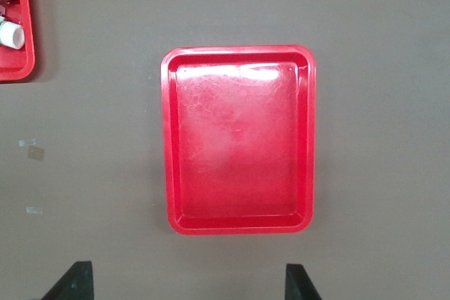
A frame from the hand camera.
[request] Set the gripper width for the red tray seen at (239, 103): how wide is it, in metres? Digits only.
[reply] 0.261
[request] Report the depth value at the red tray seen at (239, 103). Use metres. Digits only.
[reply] 0.593
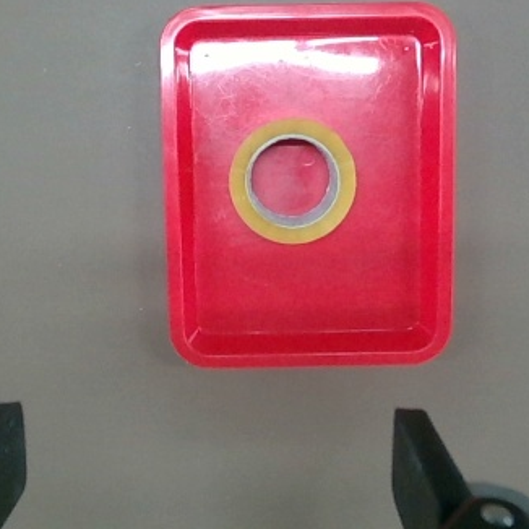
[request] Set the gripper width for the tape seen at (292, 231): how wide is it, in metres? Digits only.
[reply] 0.116
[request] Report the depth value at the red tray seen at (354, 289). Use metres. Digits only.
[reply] 0.611
